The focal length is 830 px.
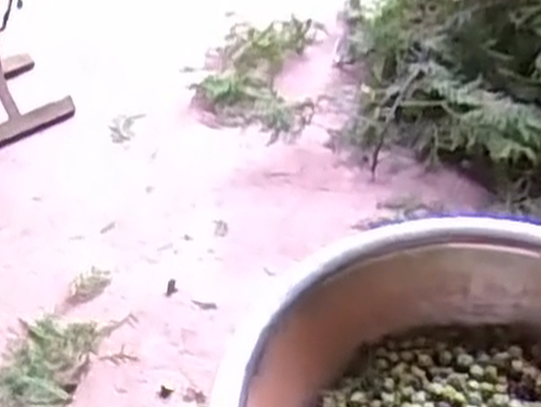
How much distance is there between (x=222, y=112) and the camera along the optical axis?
1.271 meters

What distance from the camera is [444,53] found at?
1.144 m

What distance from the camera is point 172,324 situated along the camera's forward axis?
0.972m

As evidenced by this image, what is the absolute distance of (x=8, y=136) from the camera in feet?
4.245

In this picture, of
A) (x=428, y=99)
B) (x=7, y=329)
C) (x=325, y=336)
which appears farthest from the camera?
(x=428, y=99)

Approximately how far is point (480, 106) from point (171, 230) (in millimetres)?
435

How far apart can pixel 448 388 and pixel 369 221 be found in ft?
1.061

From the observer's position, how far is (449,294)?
34.85 inches

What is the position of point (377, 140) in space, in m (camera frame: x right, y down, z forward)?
(0.151, -0.089, 1.171)

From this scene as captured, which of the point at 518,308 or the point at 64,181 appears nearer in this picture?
the point at 518,308

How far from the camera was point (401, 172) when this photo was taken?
3.719ft

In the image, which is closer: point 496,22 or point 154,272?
point 154,272

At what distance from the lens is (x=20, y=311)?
1.005 m

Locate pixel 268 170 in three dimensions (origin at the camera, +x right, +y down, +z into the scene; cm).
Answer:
(-0.3, -4.6, 116.0)

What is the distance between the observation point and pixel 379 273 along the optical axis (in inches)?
34.23

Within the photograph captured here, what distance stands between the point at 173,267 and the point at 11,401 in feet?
0.820

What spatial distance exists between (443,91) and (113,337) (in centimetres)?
53.4

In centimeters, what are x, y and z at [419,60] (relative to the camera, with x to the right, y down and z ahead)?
(21.0, -20.2, 117.7)

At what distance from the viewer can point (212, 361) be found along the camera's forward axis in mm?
919

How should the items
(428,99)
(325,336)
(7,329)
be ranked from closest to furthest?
(325,336) → (7,329) → (428,99)

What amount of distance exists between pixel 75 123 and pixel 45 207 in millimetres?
216

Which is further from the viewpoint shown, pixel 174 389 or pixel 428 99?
pixel 428 99

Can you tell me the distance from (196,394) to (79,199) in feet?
1.271
